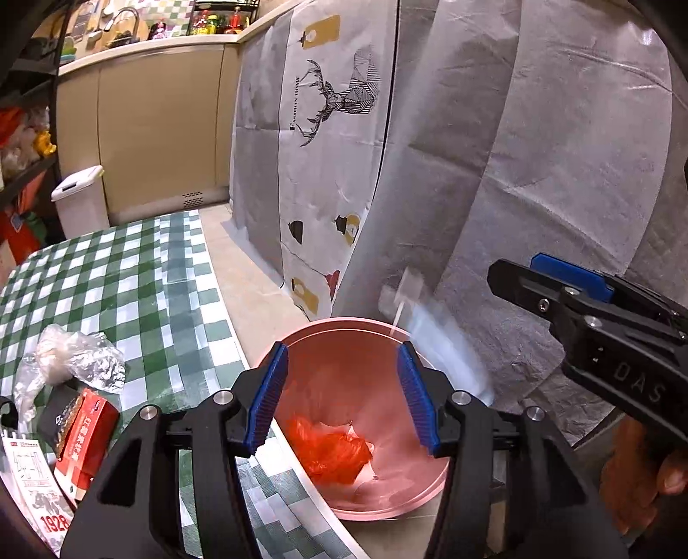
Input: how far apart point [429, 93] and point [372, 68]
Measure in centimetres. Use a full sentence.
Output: The segment joining point [429, 93] and point [372, 68] has a length of 14.5 centimetres.
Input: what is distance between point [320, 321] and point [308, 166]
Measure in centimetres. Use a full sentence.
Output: A straight line from point [320, 321] to point [308, 166] would be 33.1 centimetres long.
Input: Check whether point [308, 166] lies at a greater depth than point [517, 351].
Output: yes
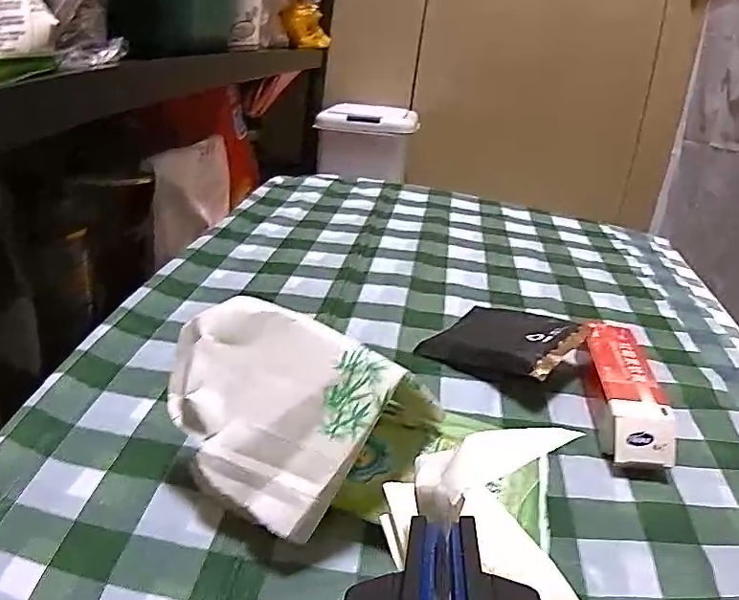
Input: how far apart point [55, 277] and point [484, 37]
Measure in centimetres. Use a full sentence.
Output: The segment joining point [55, 277] and point [484, 37] has a length of 104.1 centimetres.
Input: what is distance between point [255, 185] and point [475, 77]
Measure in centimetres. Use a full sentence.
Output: A straight line from point [255, 185] to point [475, 77] would be 57.8 centimetres long.
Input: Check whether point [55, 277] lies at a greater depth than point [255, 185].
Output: no
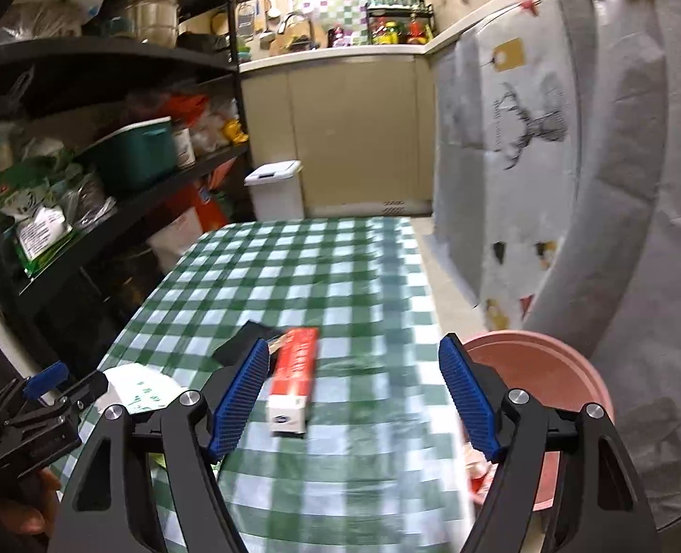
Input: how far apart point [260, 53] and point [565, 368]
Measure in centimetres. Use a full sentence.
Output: The segment joining point [260, 53] and point [565, 368] has a length of 201.0 centimetres.
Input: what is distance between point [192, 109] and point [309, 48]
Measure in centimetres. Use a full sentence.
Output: A straight line from point [192, 109] to point [309, 48] would be 94.1 centimetres long.
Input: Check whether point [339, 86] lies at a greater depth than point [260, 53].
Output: no
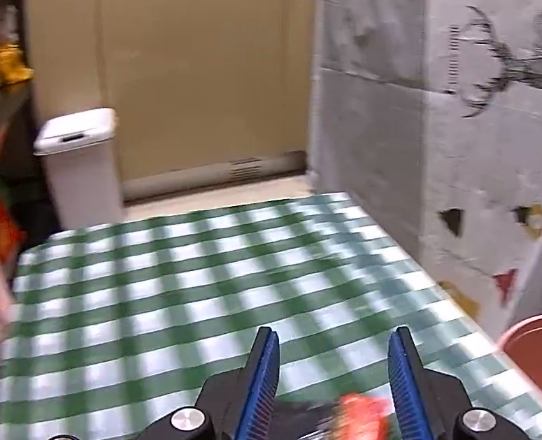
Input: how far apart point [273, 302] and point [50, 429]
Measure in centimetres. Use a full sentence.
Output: The segment joining point [273, 302] and point [50, 429] has a length of 26.4 centimetres.
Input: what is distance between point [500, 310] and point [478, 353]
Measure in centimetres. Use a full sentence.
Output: A straight line from point [500, 310] to point [478, 353] would be 37.0 centimetres long.
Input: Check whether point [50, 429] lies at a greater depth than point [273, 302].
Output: no
